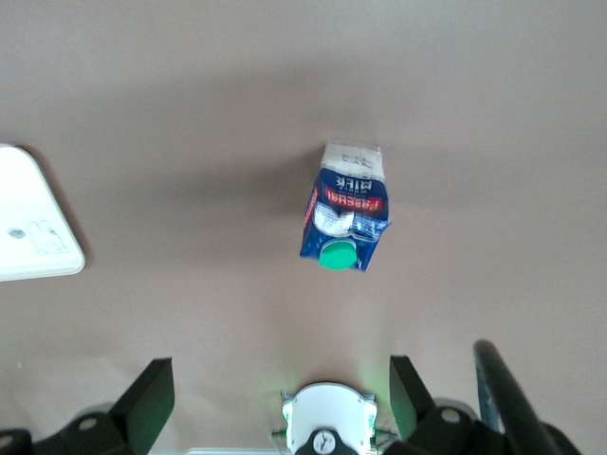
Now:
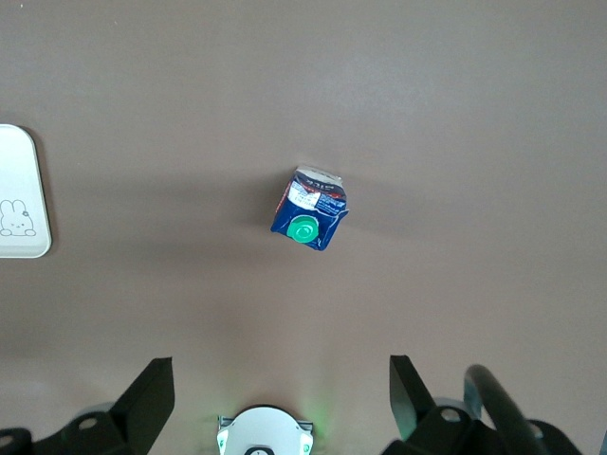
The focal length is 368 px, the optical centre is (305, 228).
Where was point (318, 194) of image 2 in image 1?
[351, 216]
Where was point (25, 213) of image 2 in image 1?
[52, 232]
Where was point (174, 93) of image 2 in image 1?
[164, 78]
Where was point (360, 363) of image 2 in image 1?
[420, 338]
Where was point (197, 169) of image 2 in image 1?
[211, 162]
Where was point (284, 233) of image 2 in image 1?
[315, 260]
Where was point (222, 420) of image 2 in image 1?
[285, 395]
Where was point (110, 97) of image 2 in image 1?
[96, 95]
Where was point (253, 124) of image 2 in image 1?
[264, 101]
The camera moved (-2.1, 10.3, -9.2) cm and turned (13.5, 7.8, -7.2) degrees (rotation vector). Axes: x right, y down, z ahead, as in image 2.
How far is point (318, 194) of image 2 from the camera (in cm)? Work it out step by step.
Match in image 1: (351, 216)
Lens distortion: small
With the camera's turn undone = (351, 216) rotated by (-13.5, -7.8, 7.2) degrees = (297, 306)
Disparity in y = 306 - 194 = 112 px
Pixels from centre = 306 - 228 = 78 px
Depth = (focal length * move down - pixels from centre * move ahead) / disparity = (368 * 10.3 - 78 * (-9.2)) / 112 = (3790.4 - (-717.6)) / 112 = 4508 / 112 = 40.2 cm
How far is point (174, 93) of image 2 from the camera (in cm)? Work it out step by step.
Match in image 1: (164, 78)
Lens distortion: small
With the camera's turn undone = (164, 78) rotated by (-13.5, -7.8, 7.2) degrees = (131, 147)
Disparity in y = 147 - 93 = 54 px
Pixels from centre = 147 - 228 = -81 px
Depth = (focal length * move down - pixels from centre * move ahead) / disparity = (368 * 10.3 - (-81) * (-9.2)) / 54 = (3790.4 - 745.2) / 54 = 3045.2 / 54 = 56.4 cm
